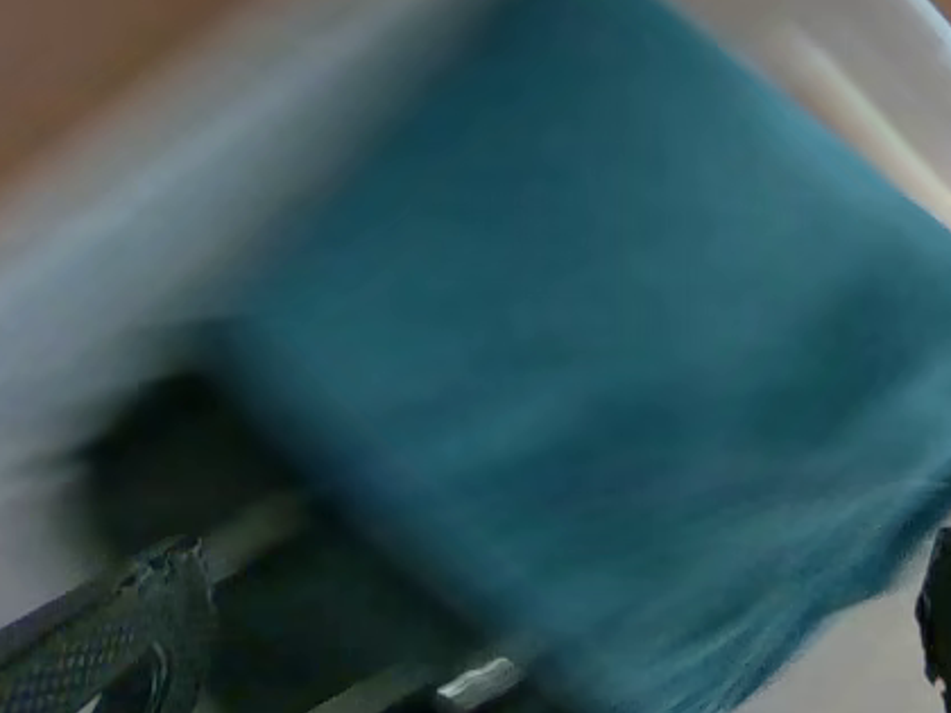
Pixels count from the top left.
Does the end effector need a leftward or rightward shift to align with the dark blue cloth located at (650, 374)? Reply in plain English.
Aligning the TCP with the dark blue cloth located at (650, 374) requires a shift to the right.
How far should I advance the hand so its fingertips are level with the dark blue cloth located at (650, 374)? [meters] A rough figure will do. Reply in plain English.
Along the gripper's pointing direction, the dark blue cloth located at (650, 374) lies ahead of the fingertips by 0.13 meters.
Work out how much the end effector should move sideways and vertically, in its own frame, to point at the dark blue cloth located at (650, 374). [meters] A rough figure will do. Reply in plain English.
In the tool frame, pointing the fingers straight at the dark blue cloth located at (650, 374) calls for a shift of 0.02 meters right and 0.04 meters down.
